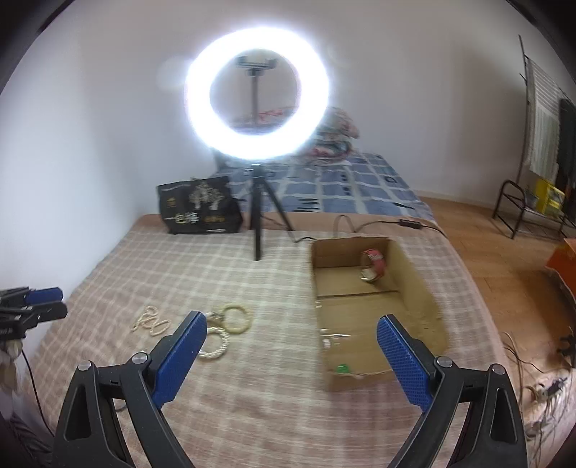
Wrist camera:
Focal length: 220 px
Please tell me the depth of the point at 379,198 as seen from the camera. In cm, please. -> 74.3
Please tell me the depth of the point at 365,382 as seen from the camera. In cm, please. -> 21.6
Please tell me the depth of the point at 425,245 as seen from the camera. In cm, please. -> 47.0
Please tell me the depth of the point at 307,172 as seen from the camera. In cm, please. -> 101.8
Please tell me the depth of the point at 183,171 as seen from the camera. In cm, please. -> 87.5
